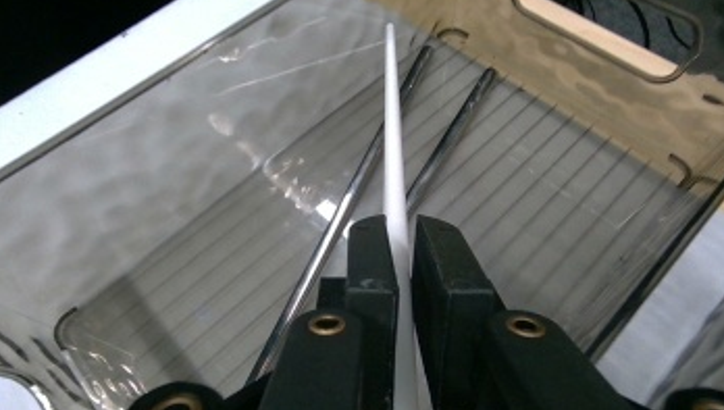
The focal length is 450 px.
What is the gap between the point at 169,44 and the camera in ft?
0.876

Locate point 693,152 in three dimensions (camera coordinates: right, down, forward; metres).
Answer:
(0.148, -0.023, 0.204)

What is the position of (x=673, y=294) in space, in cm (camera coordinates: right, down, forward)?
(12.6, 3.6, 18.4)

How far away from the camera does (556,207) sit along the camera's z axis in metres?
0.205

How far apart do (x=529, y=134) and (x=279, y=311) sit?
0.146m

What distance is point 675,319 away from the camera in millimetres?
179

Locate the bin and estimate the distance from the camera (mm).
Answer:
(121,227), 181 mm

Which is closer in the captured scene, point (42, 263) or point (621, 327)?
point (621, 327)

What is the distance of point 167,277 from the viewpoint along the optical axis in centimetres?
19.5

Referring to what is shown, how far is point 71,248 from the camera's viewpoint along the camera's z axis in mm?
169

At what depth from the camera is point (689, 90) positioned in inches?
7.53

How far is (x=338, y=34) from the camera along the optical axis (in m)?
0.206

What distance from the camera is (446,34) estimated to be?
0.856 feet

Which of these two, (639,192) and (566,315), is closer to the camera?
(566,315)

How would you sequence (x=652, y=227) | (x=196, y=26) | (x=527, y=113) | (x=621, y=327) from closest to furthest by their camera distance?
(x=621, y=327)
(x=652, y=227)
(x=527, y=113)
(x=196, y=26)

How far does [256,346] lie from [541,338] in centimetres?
13.9

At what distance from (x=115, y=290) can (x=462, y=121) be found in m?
0.180

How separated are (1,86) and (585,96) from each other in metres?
0.329
